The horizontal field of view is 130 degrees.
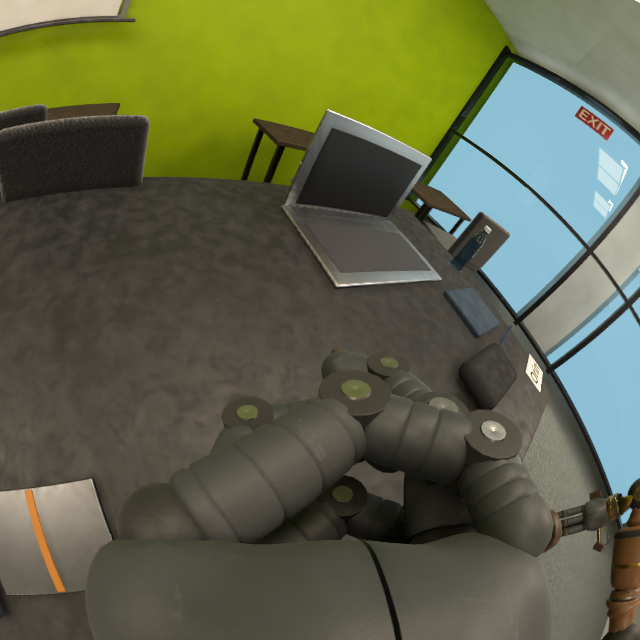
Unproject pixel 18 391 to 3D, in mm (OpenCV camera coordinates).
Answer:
(-463, 110, 241)

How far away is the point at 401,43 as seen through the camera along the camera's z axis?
5.424ft

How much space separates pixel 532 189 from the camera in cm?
224.1

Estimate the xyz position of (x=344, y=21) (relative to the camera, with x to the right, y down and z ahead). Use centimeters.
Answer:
(20.0, -244.1, 135.5)

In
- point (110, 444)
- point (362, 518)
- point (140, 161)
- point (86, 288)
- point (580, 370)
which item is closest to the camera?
point (362, 518)

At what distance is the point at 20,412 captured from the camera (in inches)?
8.97

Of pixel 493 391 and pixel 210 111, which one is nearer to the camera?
pixel 493 391

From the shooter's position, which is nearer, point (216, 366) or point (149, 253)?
point (216, 366)

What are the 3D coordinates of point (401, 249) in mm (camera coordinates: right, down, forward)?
(308, -267, 1011)

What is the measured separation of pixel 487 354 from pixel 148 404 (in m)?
0.859

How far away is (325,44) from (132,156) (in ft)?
6.981

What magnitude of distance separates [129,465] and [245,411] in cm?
35.1

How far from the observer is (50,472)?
21.3 centimetres

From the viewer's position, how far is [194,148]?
1.882m

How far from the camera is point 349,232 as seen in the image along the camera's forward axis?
2.979 ft

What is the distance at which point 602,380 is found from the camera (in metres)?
2.047

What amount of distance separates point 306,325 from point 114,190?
67.4 cm

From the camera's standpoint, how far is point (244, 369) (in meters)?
0.464

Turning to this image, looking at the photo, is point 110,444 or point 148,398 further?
point 148,398

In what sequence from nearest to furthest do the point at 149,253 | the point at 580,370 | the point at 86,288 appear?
the point at 86,288
the point at 149,253
the point at 580,370

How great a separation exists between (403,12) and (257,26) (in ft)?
4.491

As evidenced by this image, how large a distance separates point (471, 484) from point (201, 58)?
2.432 metres

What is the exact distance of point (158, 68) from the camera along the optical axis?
3.826 feet
